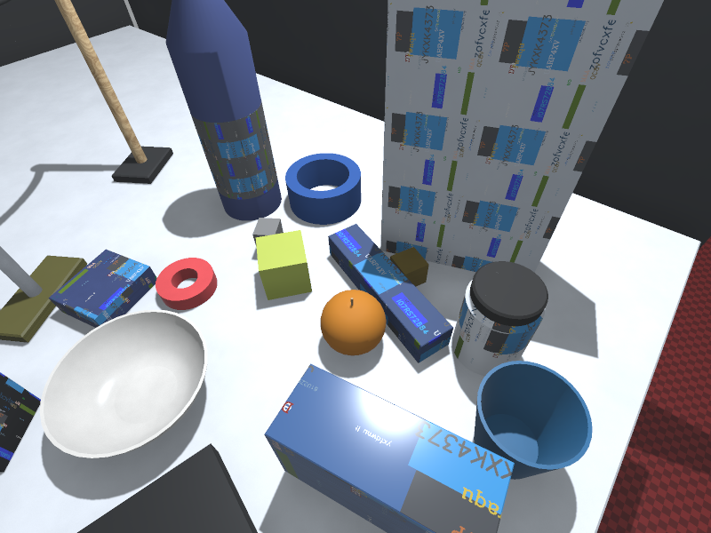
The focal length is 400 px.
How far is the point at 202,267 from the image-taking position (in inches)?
19.88

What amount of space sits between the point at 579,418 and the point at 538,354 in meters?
0.12

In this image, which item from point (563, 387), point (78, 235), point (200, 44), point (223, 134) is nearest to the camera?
point (563, 387)

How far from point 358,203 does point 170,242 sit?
273mm

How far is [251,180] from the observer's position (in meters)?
0.54

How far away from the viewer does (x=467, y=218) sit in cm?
45.5

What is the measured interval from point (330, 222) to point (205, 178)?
0.24 metres

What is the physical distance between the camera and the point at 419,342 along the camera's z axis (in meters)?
0.41

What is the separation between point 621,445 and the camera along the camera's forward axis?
37.1 cm

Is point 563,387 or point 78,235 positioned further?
point 78,235

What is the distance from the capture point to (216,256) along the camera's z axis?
0.54 metres

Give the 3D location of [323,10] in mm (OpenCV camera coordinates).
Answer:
(-58, -471, 739)

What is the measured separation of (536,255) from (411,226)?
0.15 meters

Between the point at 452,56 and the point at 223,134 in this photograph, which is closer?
the point at 452,56

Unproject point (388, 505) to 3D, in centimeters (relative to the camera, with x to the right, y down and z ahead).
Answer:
(2.2, 15.5, 26.0)

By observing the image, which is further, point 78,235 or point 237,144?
point 78,235

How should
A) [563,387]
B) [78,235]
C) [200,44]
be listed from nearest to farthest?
[563,387] < [200,44] < [78,235]

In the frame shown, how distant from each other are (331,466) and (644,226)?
1.776 feet

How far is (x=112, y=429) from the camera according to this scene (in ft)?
1.27

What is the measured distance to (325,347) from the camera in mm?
447

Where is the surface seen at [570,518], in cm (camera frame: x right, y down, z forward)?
(17.9, 21.0, 33.5)

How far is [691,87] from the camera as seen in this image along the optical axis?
1.558 ft

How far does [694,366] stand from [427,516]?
4.204 ft
